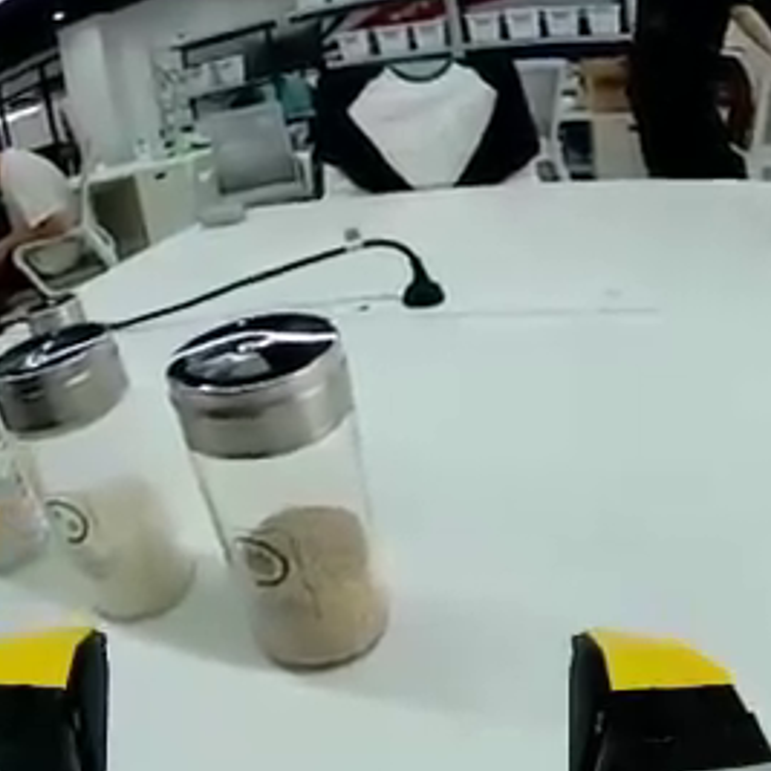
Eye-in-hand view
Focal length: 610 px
What does the shiny metal shaker lid at (264, 382) measure across, in cm? Just the number.
4.9
